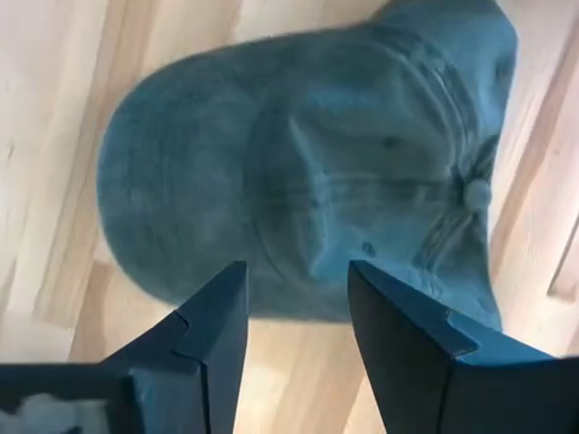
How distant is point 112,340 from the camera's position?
257 mm

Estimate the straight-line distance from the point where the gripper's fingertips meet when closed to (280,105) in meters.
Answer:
0.121

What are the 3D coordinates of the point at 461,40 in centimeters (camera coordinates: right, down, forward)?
(8.7, -9.0, 20.4)

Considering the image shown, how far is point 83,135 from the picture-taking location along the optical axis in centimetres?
23.0

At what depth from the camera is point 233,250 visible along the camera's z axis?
0.216 metres

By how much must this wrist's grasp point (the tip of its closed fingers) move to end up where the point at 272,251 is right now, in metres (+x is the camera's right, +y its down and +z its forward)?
(-0.014, 0.000, 0.104)

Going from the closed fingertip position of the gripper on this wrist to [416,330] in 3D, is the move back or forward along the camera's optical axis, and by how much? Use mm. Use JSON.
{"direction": "back", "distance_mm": 42}

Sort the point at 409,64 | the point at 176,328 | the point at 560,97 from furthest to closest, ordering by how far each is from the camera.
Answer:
the point at 560,97 → the point at 409,64 → the point at 176,328

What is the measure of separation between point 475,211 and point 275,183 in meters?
0.110

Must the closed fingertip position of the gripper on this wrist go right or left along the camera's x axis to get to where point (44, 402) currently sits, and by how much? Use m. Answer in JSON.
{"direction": "left", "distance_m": 0.026}

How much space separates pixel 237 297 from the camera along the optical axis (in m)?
0.085

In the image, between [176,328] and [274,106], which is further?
[274,106]

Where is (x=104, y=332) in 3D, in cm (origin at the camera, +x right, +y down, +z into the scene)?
(-12.5, 7.7, 25.6)

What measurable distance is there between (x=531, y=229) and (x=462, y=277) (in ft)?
0.176

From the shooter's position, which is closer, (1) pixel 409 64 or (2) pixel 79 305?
(1) pixel 409 64

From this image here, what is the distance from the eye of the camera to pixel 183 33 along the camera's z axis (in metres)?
0.214

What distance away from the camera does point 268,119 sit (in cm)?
20.5

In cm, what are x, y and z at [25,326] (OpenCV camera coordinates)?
(-17.9, 7.4, 25.5)

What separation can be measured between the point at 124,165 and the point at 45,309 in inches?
4.86

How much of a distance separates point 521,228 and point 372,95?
12.5cm

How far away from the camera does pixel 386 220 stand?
0.717 ft

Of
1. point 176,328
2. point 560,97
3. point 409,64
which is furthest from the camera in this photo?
point 560,97

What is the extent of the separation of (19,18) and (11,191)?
0.102 metres

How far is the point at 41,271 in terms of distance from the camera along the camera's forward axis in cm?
25.0

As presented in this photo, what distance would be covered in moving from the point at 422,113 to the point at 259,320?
158mm

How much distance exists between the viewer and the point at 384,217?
0.218m

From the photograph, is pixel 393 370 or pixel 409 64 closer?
pixel 393 370
